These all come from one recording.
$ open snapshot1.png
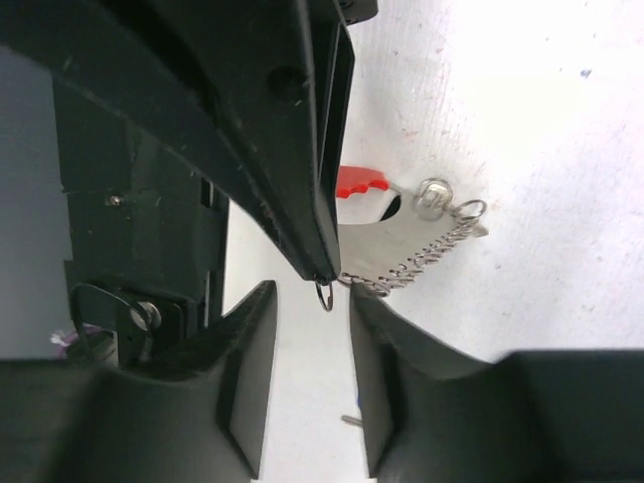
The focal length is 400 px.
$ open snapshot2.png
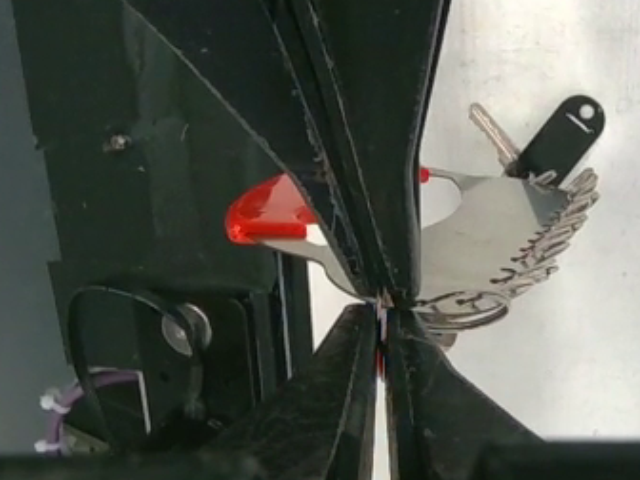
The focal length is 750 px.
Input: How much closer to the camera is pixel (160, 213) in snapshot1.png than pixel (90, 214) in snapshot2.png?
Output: 3.9 inches
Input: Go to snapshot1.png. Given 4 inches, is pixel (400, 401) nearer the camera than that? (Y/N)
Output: Y
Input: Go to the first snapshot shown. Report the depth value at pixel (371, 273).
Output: 6.4 inches
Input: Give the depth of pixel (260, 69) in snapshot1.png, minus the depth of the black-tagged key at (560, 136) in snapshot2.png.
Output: -9.9 inches
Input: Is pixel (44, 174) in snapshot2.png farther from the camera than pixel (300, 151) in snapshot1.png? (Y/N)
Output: Y
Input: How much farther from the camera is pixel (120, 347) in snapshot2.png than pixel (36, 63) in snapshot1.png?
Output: 15.0 inches
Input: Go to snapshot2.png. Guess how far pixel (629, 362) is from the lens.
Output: 13.4 inches
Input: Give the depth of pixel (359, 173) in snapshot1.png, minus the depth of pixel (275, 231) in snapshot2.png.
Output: 3.4 inches
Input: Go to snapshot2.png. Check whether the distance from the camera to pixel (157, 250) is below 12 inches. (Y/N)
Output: N
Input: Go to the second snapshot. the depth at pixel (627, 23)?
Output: 11.9 inches
